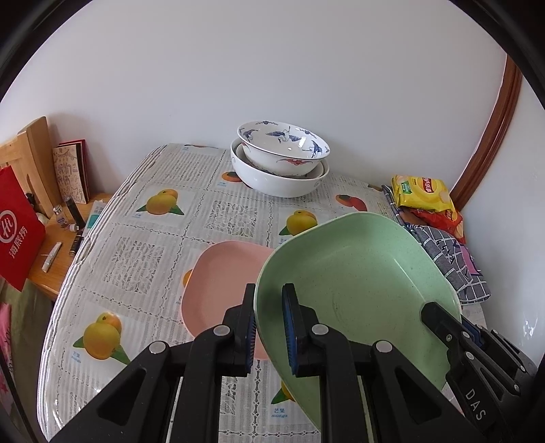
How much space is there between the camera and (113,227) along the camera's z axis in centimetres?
27.1

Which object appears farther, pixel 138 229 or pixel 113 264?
pixel 138 229

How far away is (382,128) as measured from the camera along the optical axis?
1.429 feet

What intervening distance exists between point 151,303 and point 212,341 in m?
0.197

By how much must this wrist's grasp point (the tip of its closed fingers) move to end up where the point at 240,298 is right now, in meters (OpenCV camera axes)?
(-0.034, 0.039, 0.115)

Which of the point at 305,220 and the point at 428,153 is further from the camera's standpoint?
the point at 428,153

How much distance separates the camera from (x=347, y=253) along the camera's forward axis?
0.154 m

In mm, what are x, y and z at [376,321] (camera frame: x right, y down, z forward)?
(77, 60, 128)

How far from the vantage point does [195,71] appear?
342 mm

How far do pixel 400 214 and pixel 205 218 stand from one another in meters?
0.456

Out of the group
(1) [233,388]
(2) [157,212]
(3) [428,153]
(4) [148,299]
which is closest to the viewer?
(1) [233,388]

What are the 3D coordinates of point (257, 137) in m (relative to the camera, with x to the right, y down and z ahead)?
(-0.026, -0.214, 0.415)

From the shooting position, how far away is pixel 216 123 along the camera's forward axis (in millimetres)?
441

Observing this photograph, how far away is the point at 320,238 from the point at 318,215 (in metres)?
0.246

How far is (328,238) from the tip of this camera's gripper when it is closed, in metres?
0.057

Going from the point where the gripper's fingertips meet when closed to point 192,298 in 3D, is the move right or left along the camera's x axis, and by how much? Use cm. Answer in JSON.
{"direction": "left", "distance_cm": 8.6}

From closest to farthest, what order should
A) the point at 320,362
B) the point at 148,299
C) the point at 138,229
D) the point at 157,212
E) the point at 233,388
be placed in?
1. the point at 320,362
2. the point at 233,388
3. the point at 148,299
4. the point at 138,229
5. the point at 157,212

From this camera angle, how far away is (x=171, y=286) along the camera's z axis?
9.44 inches

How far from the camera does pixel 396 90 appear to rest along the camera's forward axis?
0.352m

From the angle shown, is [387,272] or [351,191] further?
[351,191]

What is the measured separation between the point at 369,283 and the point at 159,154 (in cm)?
49.6

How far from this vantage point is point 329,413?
4.0 cm

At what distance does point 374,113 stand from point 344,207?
0.267 meters

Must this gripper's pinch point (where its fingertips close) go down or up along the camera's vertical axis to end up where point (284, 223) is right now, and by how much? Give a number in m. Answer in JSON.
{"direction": "up", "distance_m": 0.059}

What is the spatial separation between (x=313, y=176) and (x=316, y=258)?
0.888 ft

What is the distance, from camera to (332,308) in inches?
5.12

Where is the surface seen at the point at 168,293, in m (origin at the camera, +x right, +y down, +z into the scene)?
(-0.126, 0.070, 0.232)
